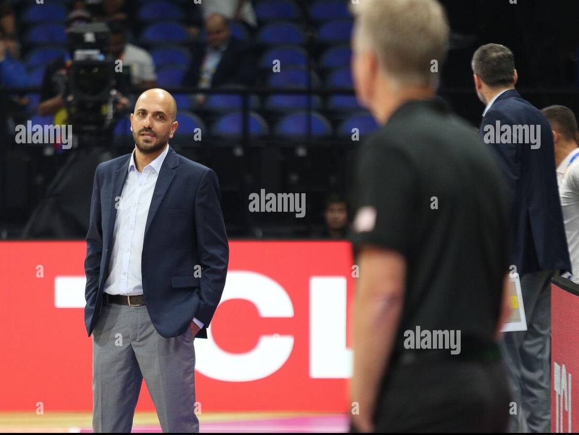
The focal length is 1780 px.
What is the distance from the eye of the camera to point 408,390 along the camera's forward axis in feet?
11.1

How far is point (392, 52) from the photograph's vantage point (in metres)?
3.46

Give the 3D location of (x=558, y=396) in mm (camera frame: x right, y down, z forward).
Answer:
(1338, 891, 8856)

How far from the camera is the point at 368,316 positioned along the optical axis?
3.27 meters

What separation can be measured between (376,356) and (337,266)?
7422 mm

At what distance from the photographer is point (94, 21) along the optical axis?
51.6 feet

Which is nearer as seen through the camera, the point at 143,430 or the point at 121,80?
the point at 143,430

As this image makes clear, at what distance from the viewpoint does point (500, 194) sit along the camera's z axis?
11.4 ft

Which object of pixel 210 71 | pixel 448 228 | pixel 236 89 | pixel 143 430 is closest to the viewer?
pixel 448 228

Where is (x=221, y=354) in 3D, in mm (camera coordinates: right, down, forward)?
(-404, 815, 10571)

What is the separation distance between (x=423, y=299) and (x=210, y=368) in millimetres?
7257

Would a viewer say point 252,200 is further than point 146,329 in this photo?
Yes

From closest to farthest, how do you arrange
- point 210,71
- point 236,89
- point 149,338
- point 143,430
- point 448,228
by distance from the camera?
point 448,228 < point 149,338 < point 143,430 < point 236,89 < point 210,71

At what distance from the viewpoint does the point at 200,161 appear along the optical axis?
13084 millimetres

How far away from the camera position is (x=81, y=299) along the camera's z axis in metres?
10.5

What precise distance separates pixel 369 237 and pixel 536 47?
46.5ft

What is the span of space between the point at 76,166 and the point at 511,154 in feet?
14.8

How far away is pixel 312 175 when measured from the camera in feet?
42.7

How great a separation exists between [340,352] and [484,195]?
7.26 metres

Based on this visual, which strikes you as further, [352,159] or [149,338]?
[352,159]

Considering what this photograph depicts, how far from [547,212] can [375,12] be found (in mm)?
4951

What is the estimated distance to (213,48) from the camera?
15255 millimetres

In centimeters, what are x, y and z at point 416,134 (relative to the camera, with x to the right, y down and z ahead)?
(24, -16, 339)
